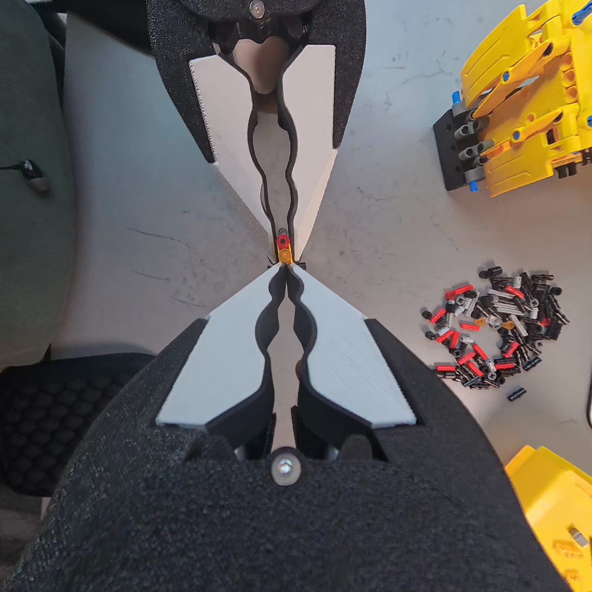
Input: Could you work out the distance between point (101,196) and point (425,339), in inches?
Output: about 12.6 inches
Input: Under 5 inches from the camera, point (569,382)? Reply YES or NO.
Output: NO
Input: How far from point (569,382) is point (276,267), in inches?
Output: about 12.0 inches
Input: Identify the one closer to the camera: point (101,196) or point (431,438).
Output: point (431,438)
Input: Work out how far point (547,108) is from the camera's viewpoint. I need it in inches.
Output: about 6.1 inches
Input: Give me the range from the camera to point (276,267). I need it in inches.
Output: about 5.1 inches
Input: Can you estimate how far point (547,108) is from point (442,517), in inches?
Output: about 8.4 inches
Input: Which one is closer up, point (425,339) or point (442,517)?
Output: point (442,517)
